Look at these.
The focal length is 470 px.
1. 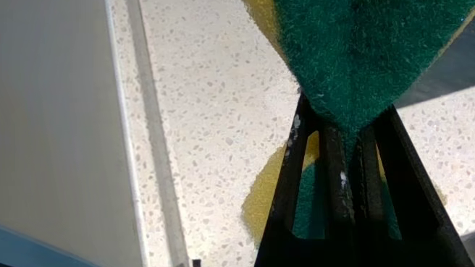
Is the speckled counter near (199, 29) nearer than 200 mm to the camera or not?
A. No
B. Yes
A.
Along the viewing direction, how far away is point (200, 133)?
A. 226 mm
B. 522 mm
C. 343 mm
C.
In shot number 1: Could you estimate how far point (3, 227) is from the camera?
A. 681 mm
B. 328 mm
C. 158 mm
C.
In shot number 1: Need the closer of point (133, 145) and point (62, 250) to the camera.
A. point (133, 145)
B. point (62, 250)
B.
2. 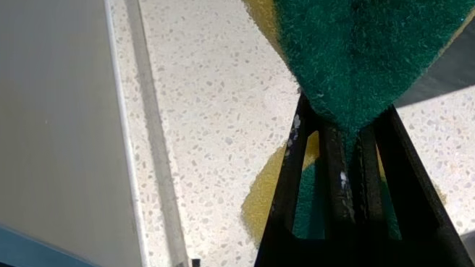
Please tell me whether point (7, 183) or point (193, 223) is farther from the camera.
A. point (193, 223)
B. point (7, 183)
A.
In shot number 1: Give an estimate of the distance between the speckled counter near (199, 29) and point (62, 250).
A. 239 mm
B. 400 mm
A.
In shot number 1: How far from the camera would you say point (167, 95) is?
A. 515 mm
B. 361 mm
B.
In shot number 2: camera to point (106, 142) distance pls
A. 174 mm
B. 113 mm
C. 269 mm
C.
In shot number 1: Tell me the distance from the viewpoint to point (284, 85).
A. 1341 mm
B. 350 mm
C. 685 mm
B.
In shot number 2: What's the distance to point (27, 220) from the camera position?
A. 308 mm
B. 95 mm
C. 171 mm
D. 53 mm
C.
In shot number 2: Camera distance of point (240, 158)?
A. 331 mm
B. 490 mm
A.
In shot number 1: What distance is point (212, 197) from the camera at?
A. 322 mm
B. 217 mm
A.
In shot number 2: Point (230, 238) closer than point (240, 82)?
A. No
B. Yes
B.
